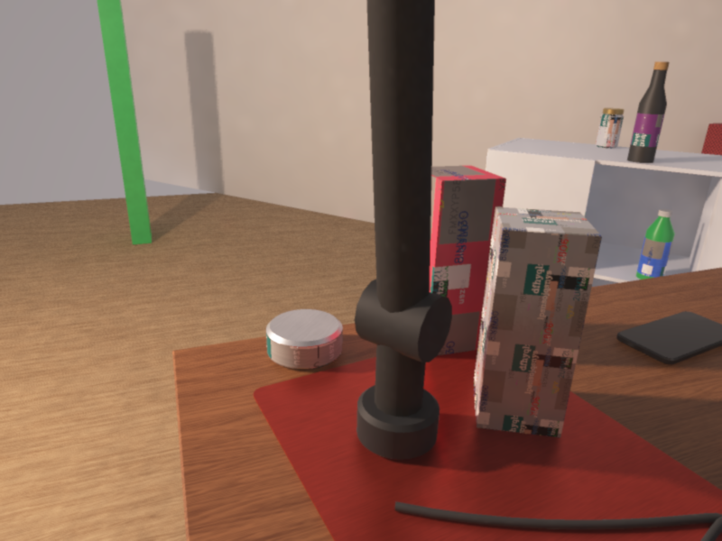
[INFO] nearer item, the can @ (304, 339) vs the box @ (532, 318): the box
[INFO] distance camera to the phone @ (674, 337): 625 mm
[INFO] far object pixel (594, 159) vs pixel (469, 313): pixel (594, 159)
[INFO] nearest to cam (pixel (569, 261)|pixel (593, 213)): pixel (569, 261)
